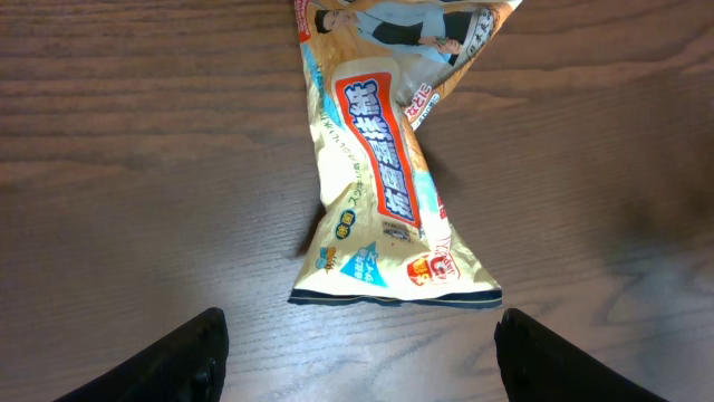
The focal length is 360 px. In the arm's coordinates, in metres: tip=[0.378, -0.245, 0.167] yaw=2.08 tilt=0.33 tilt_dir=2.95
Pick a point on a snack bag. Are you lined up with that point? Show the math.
Snack bag: pixel (391, 50)
Where the gripper would land: (307, 198)
Offset right in the picture ≈ 0.035 m
Offset up in the picture ≈ 0.087 m
Picture right, in the arm's axes = (cos(yaw), sin(yaw)) = (cos(2.08), sin(2.08)) = (-0.487, 0.873)
Picture up, in the arm's axes = (-sin(yaw), cos(yaw)) = (-0.873, -0.487)
Move = offset right · picture right + offset up · picture up = 0.035 · (-0.487, 0.873) + 0.087 · (-0.873, -0.487) = (-0.093, -0.012) m
New position = tip + move = (0.378, -0.245) + (-0.093, -0.012) = (0.285, -0.257) m
Distance to move = √((-0.093)² + (-0.012)²) = 0.094 m
Lined up (within 0.02 m)? 0.094 ≥ 0.02, so no
